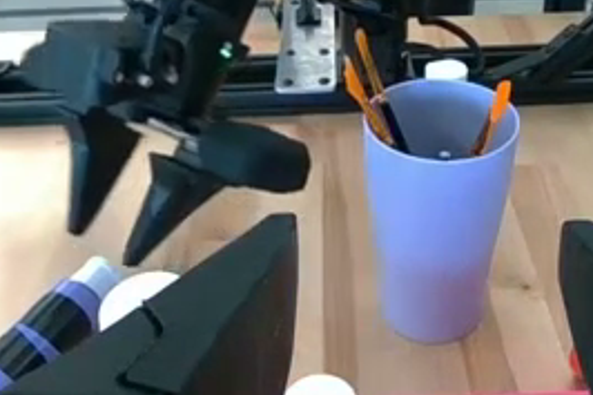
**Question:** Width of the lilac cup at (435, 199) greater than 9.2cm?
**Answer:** nope

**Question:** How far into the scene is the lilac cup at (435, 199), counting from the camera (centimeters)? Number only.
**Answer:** 34.0

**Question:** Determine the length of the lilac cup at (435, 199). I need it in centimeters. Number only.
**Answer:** 14.2

